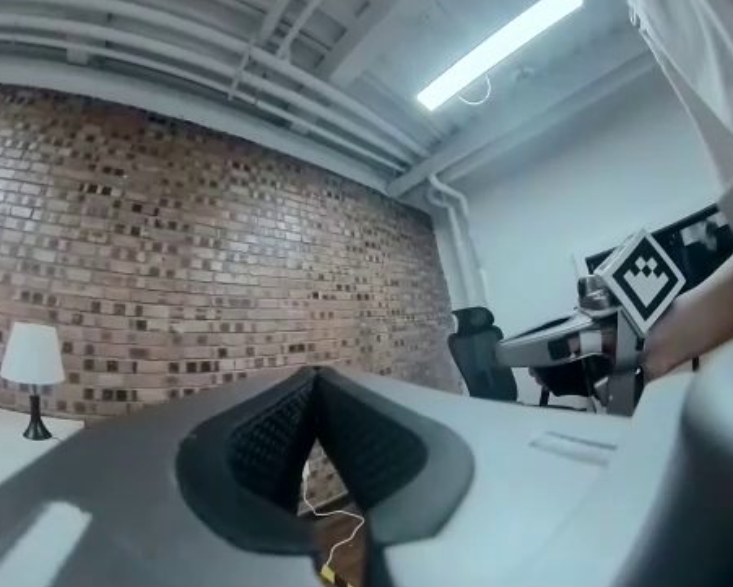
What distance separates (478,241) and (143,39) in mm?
3025

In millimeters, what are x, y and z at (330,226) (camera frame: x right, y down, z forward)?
(-246, -471, 1679)

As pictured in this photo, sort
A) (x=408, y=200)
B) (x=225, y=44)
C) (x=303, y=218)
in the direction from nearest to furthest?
(x=225, y=44) < (x=303, y=218) < (x=408, y=200)

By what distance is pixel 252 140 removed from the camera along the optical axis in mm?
1301

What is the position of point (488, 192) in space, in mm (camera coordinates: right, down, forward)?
(1303, -983, 2361)

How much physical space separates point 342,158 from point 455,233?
1.370 m

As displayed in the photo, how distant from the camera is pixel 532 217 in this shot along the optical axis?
2113 mm

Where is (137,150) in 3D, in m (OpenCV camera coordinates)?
(-1.154, -0.699, 0.759)

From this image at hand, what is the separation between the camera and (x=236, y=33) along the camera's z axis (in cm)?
88.2

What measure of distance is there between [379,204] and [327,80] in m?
1.179

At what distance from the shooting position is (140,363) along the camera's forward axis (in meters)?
0.746

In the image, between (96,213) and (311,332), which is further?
(311,332)

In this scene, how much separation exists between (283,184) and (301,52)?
1.022 m

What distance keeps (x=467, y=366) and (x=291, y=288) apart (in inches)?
45.76

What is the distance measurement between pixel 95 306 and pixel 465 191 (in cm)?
310.9

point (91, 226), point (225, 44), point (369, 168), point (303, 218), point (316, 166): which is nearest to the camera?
point (91, 226)

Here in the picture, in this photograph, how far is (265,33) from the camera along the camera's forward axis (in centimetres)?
79.5

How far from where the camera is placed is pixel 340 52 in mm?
1117

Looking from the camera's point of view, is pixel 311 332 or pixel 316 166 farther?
pixel 316 166

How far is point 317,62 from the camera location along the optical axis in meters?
1.290

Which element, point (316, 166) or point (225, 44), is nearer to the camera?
point (225, 44)

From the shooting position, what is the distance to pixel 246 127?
50.08 inches

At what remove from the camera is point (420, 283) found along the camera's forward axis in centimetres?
239.1
